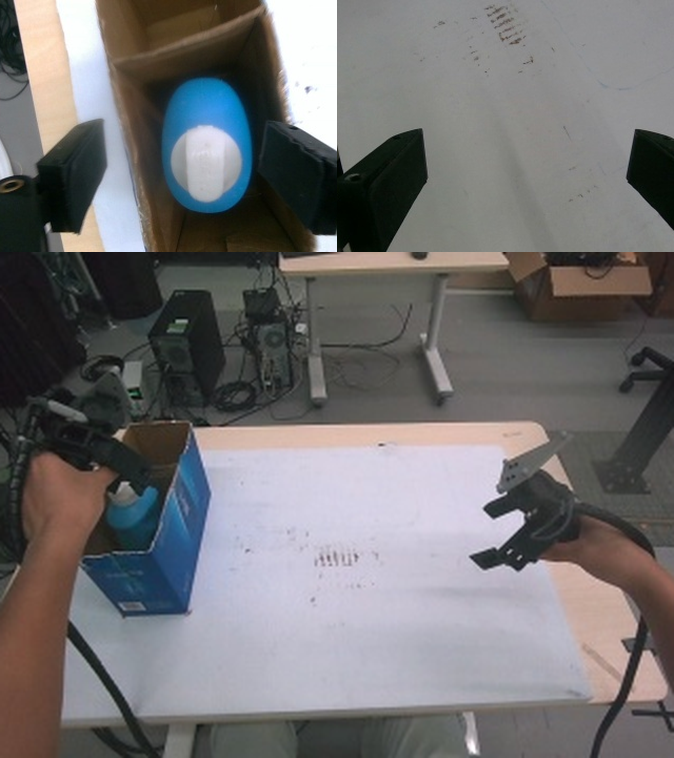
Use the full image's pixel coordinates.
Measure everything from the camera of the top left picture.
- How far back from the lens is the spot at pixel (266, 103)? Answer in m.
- I'd estimate 0.148 m.
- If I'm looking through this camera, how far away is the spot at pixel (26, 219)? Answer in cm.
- Somewhere near 5.4 cm.
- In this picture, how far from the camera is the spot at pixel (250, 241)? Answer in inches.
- That's 7.3 in.
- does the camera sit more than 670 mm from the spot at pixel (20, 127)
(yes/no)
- Yes
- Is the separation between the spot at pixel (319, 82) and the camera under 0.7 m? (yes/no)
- Yes
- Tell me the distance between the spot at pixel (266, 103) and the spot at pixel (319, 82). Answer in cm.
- They're about 17.3 cm apart.
